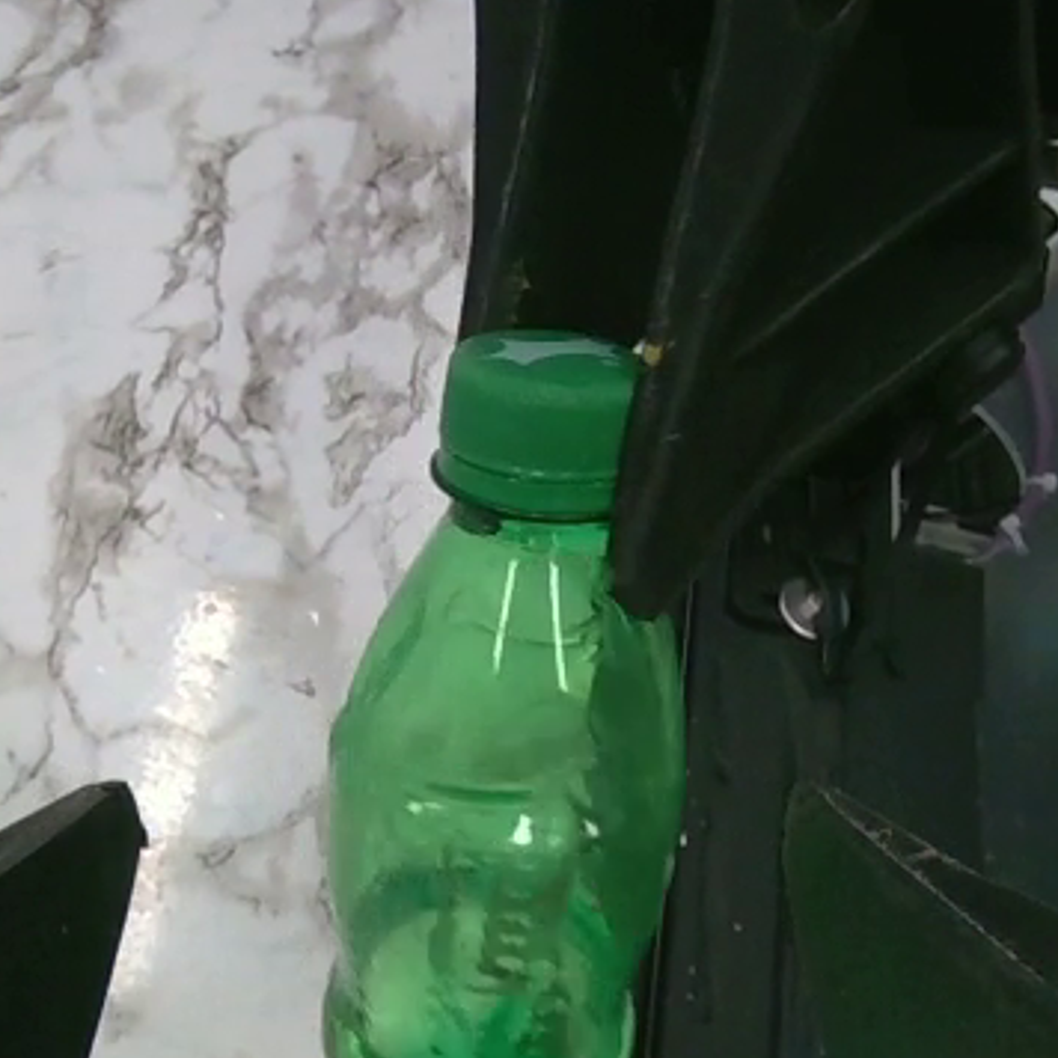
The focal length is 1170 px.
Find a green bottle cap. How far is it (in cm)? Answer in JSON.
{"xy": [539, 399], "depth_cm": 15.1}
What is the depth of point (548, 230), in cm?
16.5
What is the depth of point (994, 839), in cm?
45.6
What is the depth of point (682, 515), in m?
0.161
